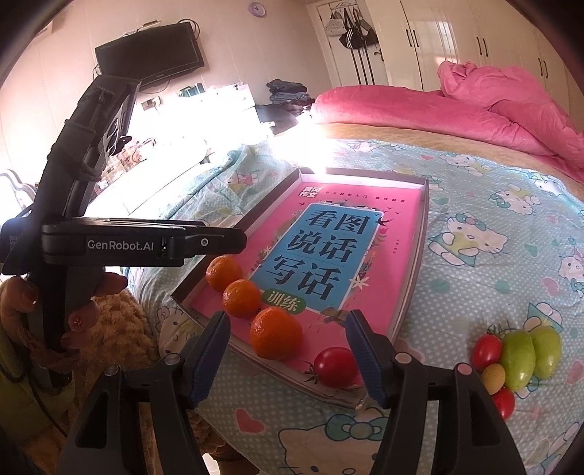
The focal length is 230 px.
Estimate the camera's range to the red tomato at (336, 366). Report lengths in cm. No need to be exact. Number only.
14

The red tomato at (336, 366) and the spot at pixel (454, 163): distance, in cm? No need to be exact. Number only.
47

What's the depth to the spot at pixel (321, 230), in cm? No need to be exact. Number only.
28

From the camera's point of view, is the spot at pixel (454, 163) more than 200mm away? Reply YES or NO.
YES

